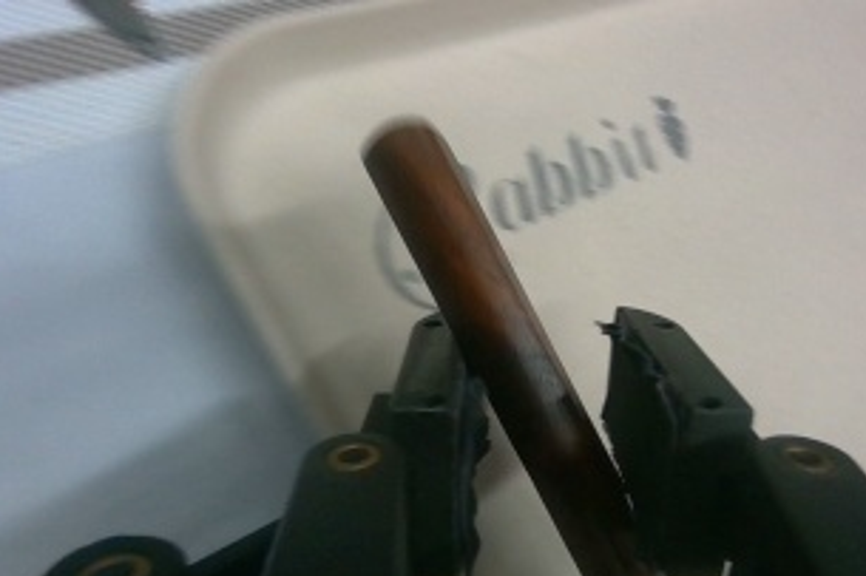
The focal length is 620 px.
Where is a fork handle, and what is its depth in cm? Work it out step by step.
Location: (509, 353)
Endpoints: (503, 428), (576, 390)
Size in the image = sqrt((576 - 503)**2 + (428 - 390)**2) = 82 px
Actual size ~ 1.2 cm
Distance = focal length * actual size / size in the image = 620 * 1.2 / 82 = 9.1 cm
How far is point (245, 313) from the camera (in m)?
0.116
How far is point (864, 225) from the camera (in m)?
0.189
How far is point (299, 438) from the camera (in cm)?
11.2
